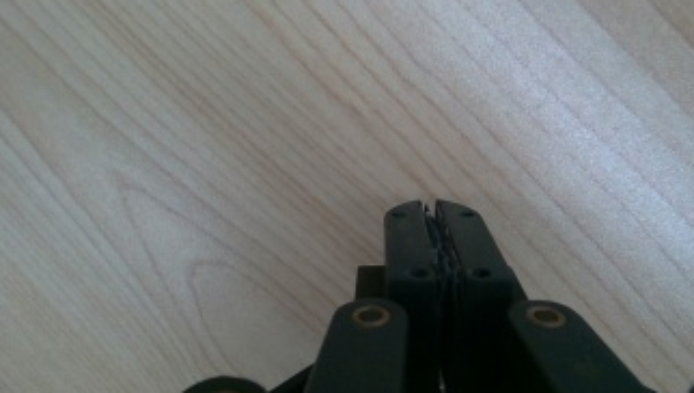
How far from the camera would you say the spot at pixel (x=287, y=279) is?
[a] 12.1cm [b] 7.7cm
a
Tell me the distance from the viewpoint to the spot at pixel (x=554, y=150).
[a] 17.7cm [b] 10.5cm
b
Range to the spot at pixel (x=358, y=5)?
[a] 5.7cm [b] 11.3cm [c] 8.0cm [d] 4.0cm
b
Say the depth of the spot at pixel (x=154, y=296).
[a] 12.9cm [b] 20.9cm
a
